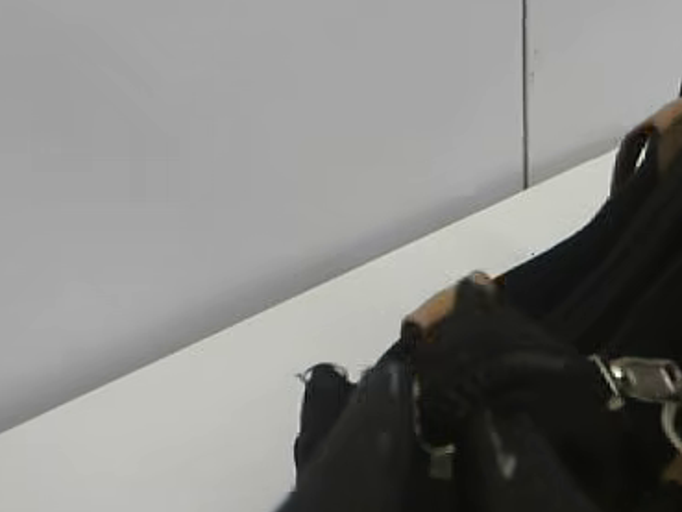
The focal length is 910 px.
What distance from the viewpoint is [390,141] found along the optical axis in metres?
0.551

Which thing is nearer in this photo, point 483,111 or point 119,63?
point 119,63

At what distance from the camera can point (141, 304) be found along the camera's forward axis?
0.521m

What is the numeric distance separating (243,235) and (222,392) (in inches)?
3.59

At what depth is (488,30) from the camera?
21.39 inches

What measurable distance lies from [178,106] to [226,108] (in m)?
0.027

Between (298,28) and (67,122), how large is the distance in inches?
4.96

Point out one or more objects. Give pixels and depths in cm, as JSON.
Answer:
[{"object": "pale wall", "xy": [194, 58], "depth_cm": 45.9}]

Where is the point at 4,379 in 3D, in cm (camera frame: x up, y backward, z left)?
(-6.4, -50.3, 17.5)

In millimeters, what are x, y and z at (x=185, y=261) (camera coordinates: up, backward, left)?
(-3, -522, 87)

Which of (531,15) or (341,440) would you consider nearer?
(341,440)

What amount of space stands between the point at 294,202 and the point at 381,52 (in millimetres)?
101

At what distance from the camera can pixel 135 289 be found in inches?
20.28

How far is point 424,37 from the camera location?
20.57 inches

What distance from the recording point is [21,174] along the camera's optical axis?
1.467 feet

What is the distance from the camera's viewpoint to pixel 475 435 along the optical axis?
98mm

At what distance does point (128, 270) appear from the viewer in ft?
1.660

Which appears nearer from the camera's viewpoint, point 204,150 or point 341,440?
point 341,440
